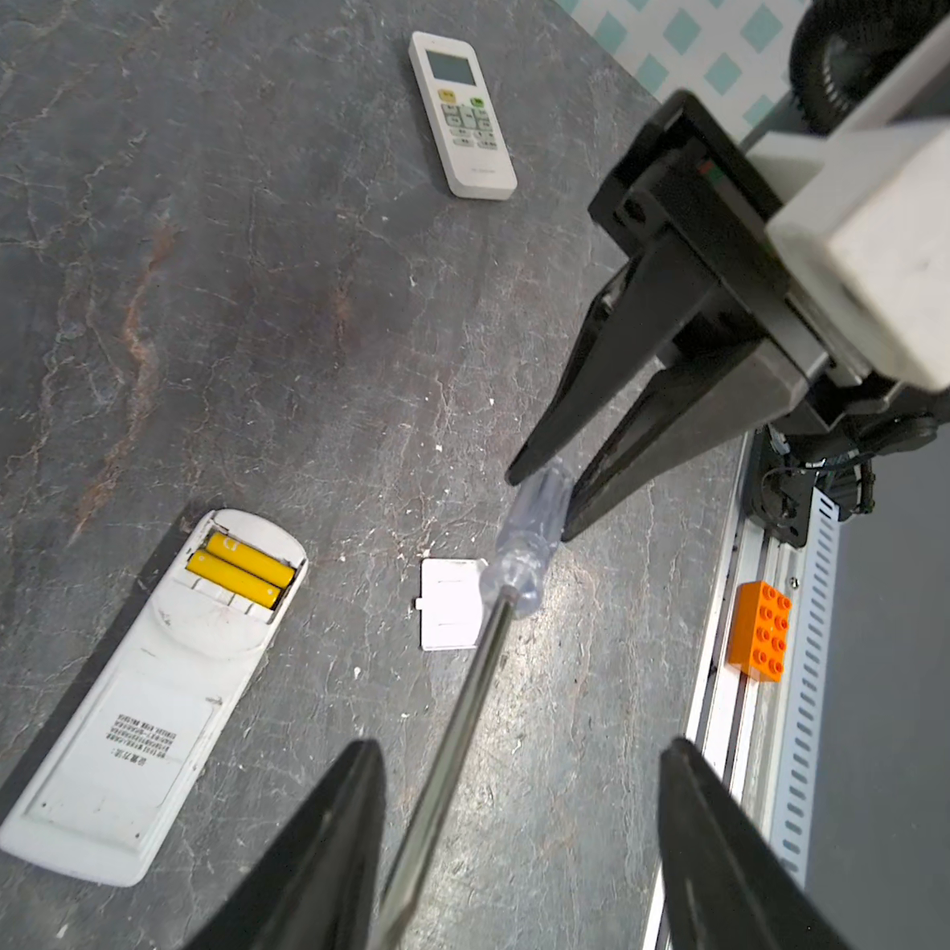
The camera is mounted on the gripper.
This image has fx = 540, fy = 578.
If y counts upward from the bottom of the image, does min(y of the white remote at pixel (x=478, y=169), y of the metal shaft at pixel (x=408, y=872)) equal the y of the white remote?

No.

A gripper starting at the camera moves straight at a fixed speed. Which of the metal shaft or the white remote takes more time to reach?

The white remote.

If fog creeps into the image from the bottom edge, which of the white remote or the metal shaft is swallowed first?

The metal shaft.

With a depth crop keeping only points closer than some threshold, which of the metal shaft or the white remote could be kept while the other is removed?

The metal shaft.

